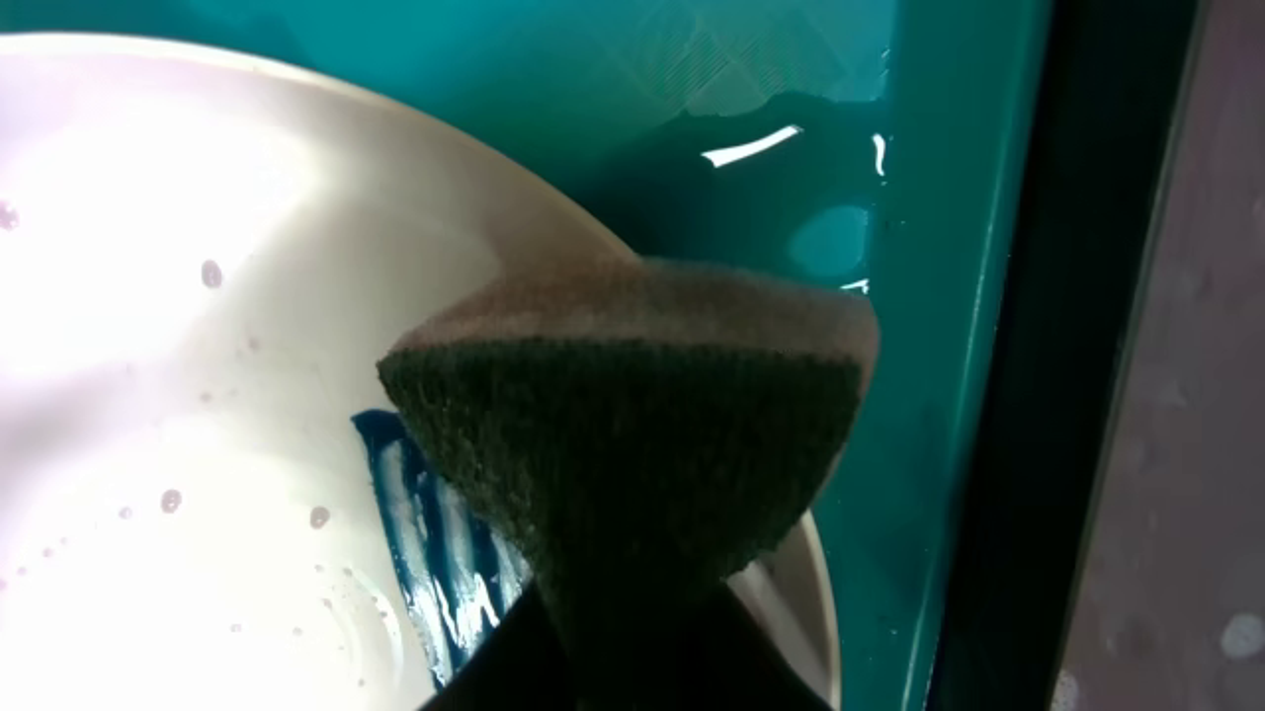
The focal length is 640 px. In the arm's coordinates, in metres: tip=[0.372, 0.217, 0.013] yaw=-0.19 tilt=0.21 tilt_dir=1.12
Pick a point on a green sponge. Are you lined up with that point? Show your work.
Green sponge: pixel (625, 395)
Going straight down, the gripper lands at: (625, 588)
Gap right in the picture ≈ -0.001 m
Gap up in the picture ≈ 0.036 m
Picture right, in the arm's axes = (cos(yaw), sin(yaw)) = (cos(-0.19), sin(-0.19)) = (0.982, -0.189)
Picture up, in the arm's axes = (-sin(yaw), cos(yaw)) = (0.189, 0.982)
Move = gap right × picture right + gap up × picture up = -0.001 × (0.982, -0.189) + 0.036 × (0.189, 0.982) = (0.006, 0.036) m
New position = tip + move = (0.372, 0.217) + (0.006, 0.036) = (0.378, 0.253) m
Distance to move = √(0.006² + 0.036²) = 0.036 m
Lined up (within 0.02 m)? 0.036 ≥ 0.02, so no
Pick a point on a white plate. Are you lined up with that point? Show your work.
White plate: pixel (252, 216)
Going straight down, the gripper lands at: (625, 588)
Gap right in the picture ≈ -0.056 m
Gap up in the picture ≈ 0.053 m
Picture right, in the arm's axes = (cos(yaw), sin(yaw)) = (cos(-0.19), sin(-0.19)) = (0.982, -0.189)
Picture up, in the arm's axes = (-sin(yaw), cos(yaw)) = (0.189, 0.982)
Move = gap right × picture right + gap up × picture up = -0.056 × (0.982, -0.189) + 0.053 × (0.189, 0.982) = (-0.045, 0.063) m
New position = tip + move = (0.372, 0.217) + (-0.045, 0.063) = (0.327, 0.280) m
Distance to move = √((-0.045)² + 0.063²) = 0.077 m
Lined up (within 0.02 m)? 0.077 ≥ 0.02, so no
